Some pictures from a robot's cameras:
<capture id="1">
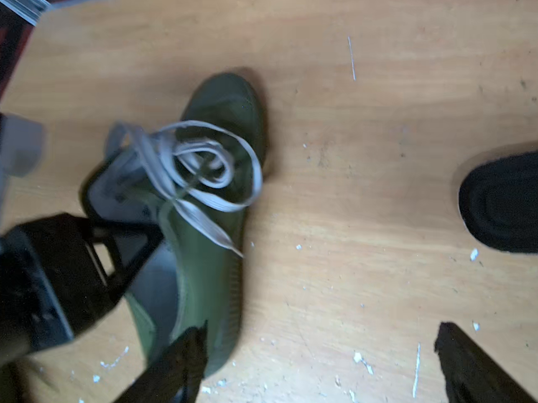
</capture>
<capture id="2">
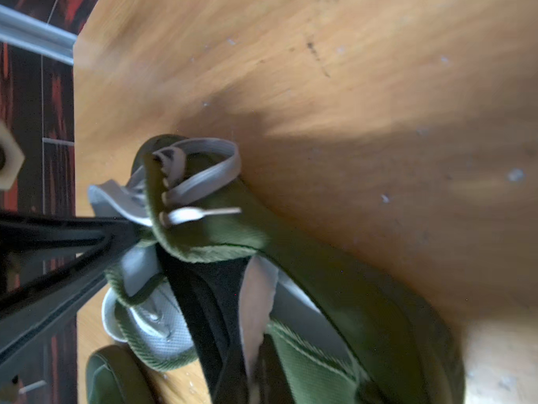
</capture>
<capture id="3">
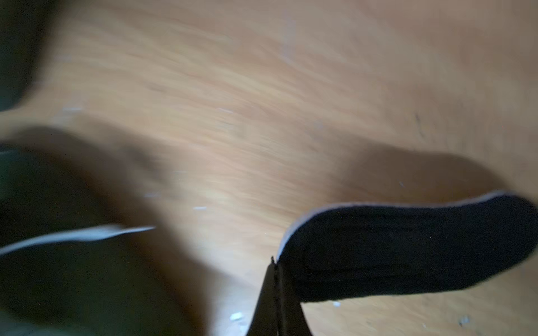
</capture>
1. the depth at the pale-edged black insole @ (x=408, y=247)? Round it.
Roughly 16 cm.
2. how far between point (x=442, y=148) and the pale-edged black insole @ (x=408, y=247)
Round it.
approx 9 cm
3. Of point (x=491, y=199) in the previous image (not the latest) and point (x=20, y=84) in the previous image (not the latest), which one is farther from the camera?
Farther: point (x=20, y=84) in the previous image (not the latest)
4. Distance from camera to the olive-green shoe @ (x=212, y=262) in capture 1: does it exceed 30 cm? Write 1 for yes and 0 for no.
0
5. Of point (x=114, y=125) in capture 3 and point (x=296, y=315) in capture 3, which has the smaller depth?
I'd say point (x=296, y=315) in capture 3.
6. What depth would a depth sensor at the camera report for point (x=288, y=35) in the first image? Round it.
It's 31 cm away.
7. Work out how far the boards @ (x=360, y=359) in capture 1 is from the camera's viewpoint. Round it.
Estimated at 21 cm.
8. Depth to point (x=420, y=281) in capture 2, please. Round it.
The depth is 13 cm.
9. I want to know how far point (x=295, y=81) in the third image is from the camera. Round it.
19 cm, roughly.
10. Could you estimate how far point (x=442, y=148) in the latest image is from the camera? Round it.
I'd estimate 18 cm.
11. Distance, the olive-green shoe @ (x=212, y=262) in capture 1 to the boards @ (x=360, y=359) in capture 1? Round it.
~13 cm
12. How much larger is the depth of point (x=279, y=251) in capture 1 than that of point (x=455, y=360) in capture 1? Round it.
Point (x=279, y=251) in capture 1 is 18 cm farther back.
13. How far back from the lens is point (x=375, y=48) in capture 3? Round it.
The depth is 19 cm.
